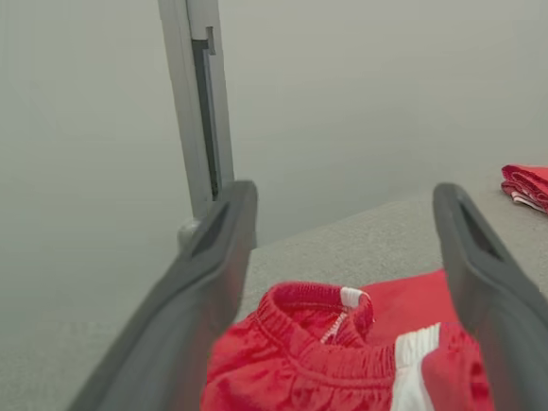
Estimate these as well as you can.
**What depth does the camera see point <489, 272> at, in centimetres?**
7.5

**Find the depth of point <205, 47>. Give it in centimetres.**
59.7

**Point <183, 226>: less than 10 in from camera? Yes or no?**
no

